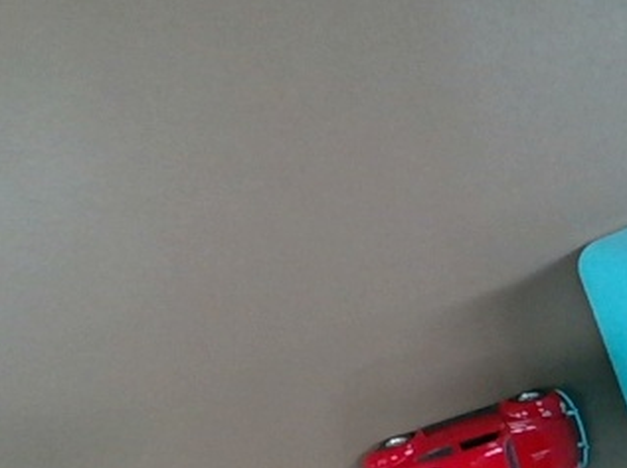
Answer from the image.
Operator: Find the distance between point column 527, row 68 and the camera. No need to be exact. Write numbers in words.
Robot: three hundred sixty-seven millimetres
Operator: Find the distance between point column 584, row 445 and the camera. No need to be exact. Write numbers in words.
Robot: three hundred sixty-four millimetres
Operator: Find the distance between point column 537, row 216 and the camera. No need to be exact. Write numbers in words.
Robot: three hundred seventy-one millimetres
Operator: Find the distance between point column 151, row 10 and the camera. No need to be exact. Write numbers in words.
Robot: three hundred sixty-two millimetres
Operator: Find the distance between point column 4, row 115 and the camera. No need to be exact. Write numbers in words.
Robot: three hundred sixty-two millimetres
Operator: Find the distance between point column 444, row 285 and the camera. No need to be exact. Write numbers in words.
Robot: three hundred seventy-two millimetres
Operator: What's the depth to point column 101, row 421? No need to be exact. Write numbers in words.
Robot: three hundred seventy millimetres
